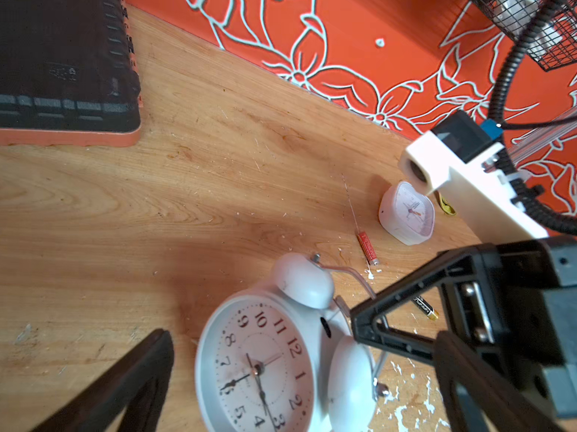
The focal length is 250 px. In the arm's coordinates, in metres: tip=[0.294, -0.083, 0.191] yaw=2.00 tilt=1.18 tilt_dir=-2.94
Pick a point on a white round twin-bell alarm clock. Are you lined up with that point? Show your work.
White round twin-bell alarm clock: at (286, 375)
Spot straight below the gripper: (235, 370)
Offset right in the image ~ 0.024 m
Offset up in the image ~ -0.005 m
Image right, in the arm's axes = (cos(yaw), sin(yaw)) = (cos(2.00), sin(2.00)) = (-0.416, 0.909)
Image up, in the arm's axes = (-sin(yaw), cos(yaw)) = (-0.909, -0.416)
Move = offset right * image right + offset up * image up = 0.024 * (-0.416, 0.909) + (-0.005) * (-0.909, -0.416) = (-0.005, 0.024) m
New position = tip + move = (0.294, -0.083) + (-0.005, 0.024) = (0.289, -0.059) m
Length of the move = sqrt((-0.005)**2 + 0.024**2) = 0.025 m
Lined up (within 0.02 m)? 0.025 >= 0.02, so no
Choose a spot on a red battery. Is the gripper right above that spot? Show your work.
Red battery: at (365, 244)
Spot straight below the gripper: (235, 370)
Offset right in the image ~ 0.185 m
Offset up in the image ~ 0.164 m
Image right, in the arm's axes = (cos(yaw), sin(yaw)) = (cos(2.00), sin(2.00)) = (-0.416, 0.909)
Image up, in the arm's axes = (-sin(yaw), cos(yaw)) = (-0.909, -0.416)
Move = offset right * image right + offset up * image up = 0.185 * (-0.416, 0.909) + 0.164 * (-0.909, -0.416) = (-0.226, 0.100) m
New position = tip + move = (0.294, -0.083) + (-0.226, 0.100) = (0.068, 0.017) m
Length of the move = sqrt((-0.226)**2 + 0.100**2) = 0.247 m
Lined up (within 0.02 m)? 0.247 >= 0.02, so no
